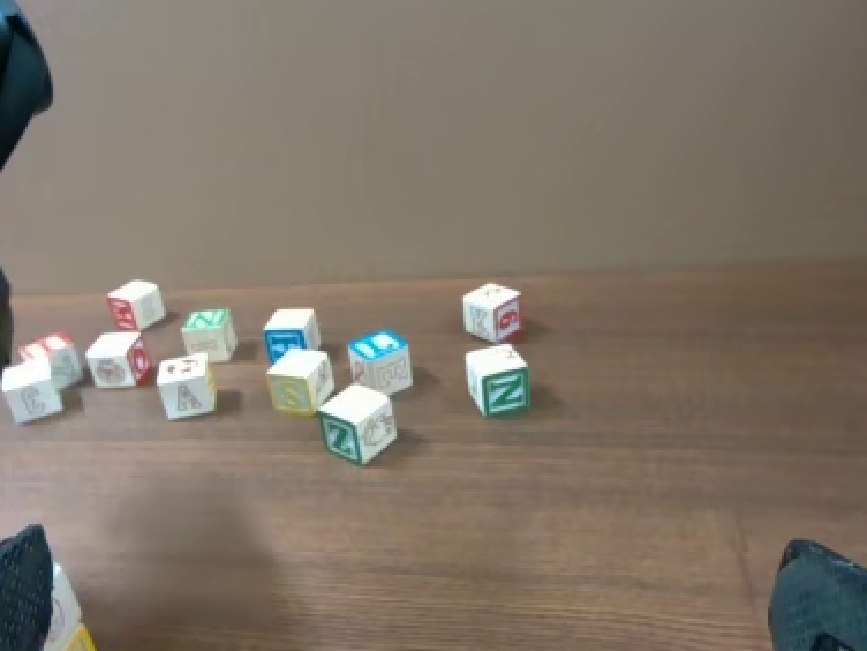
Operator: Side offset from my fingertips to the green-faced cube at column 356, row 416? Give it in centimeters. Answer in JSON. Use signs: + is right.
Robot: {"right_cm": -3.3}
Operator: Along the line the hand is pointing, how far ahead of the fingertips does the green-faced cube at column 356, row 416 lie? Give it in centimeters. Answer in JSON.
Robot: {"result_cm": 27.7}
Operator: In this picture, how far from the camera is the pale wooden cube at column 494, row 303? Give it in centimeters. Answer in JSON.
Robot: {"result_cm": 52.0}
